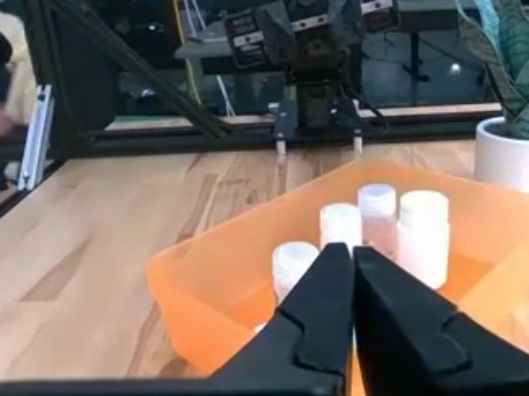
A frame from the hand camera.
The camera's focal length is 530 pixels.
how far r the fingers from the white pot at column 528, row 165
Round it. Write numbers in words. eighteen inches
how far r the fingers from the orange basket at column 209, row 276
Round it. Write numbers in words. eleven inches
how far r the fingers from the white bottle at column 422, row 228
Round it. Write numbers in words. eleven inches
